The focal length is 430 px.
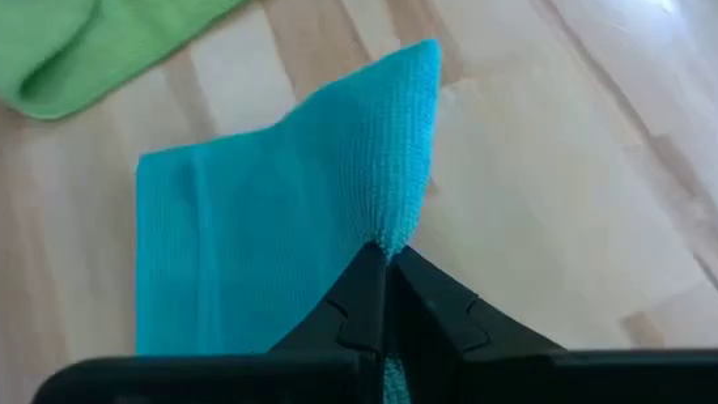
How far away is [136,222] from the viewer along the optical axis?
197 mm

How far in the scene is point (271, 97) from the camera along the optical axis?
0.216 meters

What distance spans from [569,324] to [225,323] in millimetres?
144

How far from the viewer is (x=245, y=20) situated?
0.758ft

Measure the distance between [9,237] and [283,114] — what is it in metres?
0.143

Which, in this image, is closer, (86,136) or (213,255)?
(213,255)

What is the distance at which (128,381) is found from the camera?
34 millimetres

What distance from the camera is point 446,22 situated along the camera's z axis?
8.78 inches

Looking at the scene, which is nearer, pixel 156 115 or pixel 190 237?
pixel 190 237

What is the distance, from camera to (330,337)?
0.062 meters

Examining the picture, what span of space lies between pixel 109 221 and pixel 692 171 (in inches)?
10.72

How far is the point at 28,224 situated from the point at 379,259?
197mm

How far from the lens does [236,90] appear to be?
0.218 meters

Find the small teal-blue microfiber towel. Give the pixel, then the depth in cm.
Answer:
[281, 204], 18.6 cm

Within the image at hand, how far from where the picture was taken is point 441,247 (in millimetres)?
190

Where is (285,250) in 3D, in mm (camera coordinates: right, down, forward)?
(-31, 20, 181)

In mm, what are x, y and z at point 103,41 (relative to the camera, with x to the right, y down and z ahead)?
(-138, -87, 226)

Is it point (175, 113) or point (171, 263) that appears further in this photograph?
point (175, 113)
